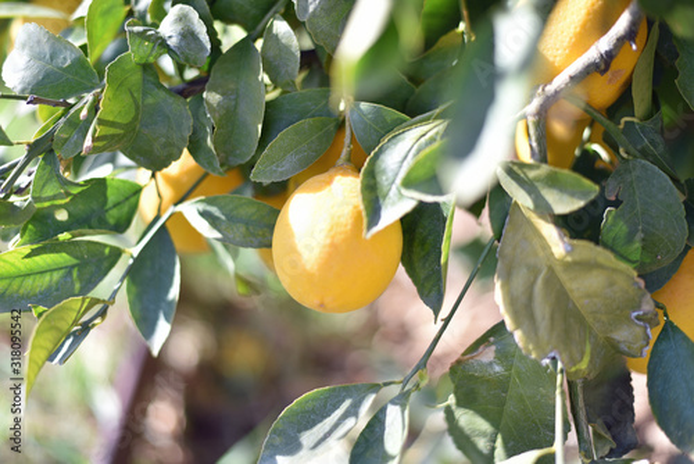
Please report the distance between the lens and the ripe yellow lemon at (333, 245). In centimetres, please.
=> Approximately 51.5 centimetres.
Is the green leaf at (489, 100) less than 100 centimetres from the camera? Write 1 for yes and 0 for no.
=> 1
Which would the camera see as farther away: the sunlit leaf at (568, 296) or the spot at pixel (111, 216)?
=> It's the spot at pixel (111, 216).
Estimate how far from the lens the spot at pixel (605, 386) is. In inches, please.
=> I'd say 21.8 inches.
